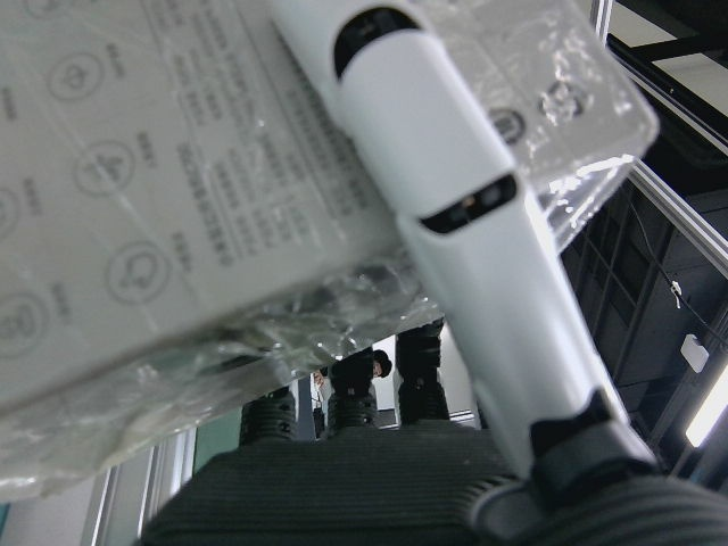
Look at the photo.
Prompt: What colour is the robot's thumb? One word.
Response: White

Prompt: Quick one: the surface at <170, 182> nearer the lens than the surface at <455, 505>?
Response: No

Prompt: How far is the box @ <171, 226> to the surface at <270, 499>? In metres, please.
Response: 0.07

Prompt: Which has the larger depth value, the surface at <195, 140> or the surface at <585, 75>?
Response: surface at <195, 140>

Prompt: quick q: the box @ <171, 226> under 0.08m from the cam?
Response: No

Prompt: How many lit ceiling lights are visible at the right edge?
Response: There is one lit light at the right edge.

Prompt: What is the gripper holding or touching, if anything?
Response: A plastic-wrapped box

